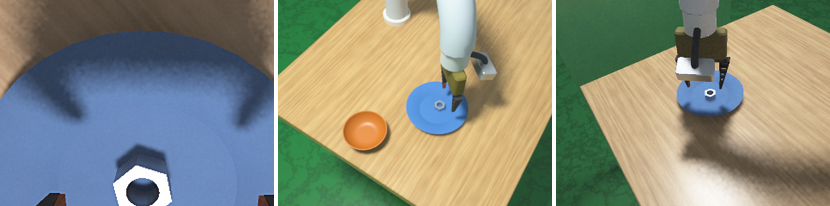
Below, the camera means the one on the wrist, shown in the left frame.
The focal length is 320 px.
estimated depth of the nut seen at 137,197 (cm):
16
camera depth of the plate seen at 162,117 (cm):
16
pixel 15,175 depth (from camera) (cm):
16
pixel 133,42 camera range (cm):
14
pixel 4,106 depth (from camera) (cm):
15
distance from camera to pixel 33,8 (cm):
15
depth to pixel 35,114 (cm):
15
